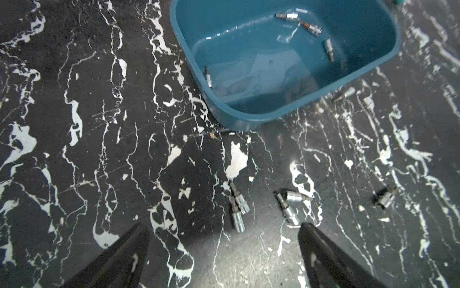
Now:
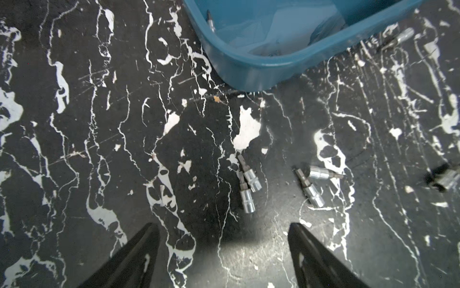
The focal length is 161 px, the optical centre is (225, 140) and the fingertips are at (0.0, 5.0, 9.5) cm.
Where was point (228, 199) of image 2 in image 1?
[221, 221]
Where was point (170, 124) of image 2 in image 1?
[173, 156]
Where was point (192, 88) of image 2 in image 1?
[192, 126]
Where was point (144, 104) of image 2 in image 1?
[151, 138]
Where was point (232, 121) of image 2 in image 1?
[225, 154]
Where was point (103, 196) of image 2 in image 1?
[110, 221]
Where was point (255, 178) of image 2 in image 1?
[244, 202]
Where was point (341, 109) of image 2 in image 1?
[308, 145]
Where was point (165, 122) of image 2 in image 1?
[168, 155]
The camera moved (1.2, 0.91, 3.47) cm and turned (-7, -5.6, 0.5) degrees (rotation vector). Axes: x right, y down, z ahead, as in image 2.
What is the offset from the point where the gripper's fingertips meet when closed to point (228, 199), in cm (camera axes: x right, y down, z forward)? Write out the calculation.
In image 1: (221, 221)
Lens distortion: small
With the camera's turn undone = (221, 221) rotated by (7, 5.6, -0.5) degrees = (237, 198)
Shift in x = 237 − 228 = 9 px, too small to triangulate
Depth ≈ 14.8 cm
Right of the camera ≈ 0.3 cm
Down from the camera ≈ 5.1 cm
Offset = (right, down, depth) − fingertips = (0.3, 5.1, 14.8) − (0.0, 5.0, 9.5) = (0.3, 0.1, 5.3) cm
Would the fingertips close on that exact spot? no
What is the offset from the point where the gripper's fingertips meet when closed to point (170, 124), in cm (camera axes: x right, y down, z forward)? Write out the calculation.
In image 1: (173, 156)
Lens distortion: small
With the camera's turn undone = (173, 156) rotated by (7, 5.6, -0.5) degrees = (190, 136)
Shift in x = 190 − 170 = 20 px
Pixels from centre = 190 − 225 = -35 px
Depth = (focal length × move right − pixels from centre × move ahead) / shift = (161 × 1.2 − (-35) × 3.47) / 20 = (193.2 − (-121.45)) / 20 = 314.65 / 20 = 15.7 cm
Right of the camera ≈ -5.3 cm
Down from the camera ≈ -1.4 cm
Offset = (right, down, depth) − fingertips = (-5.3, -1.4, 15.7) − (0.0, 5.0, 9.5) = (-5.3, -6.4, 6.2) cm
Would the fingertips close on that exact spot? no
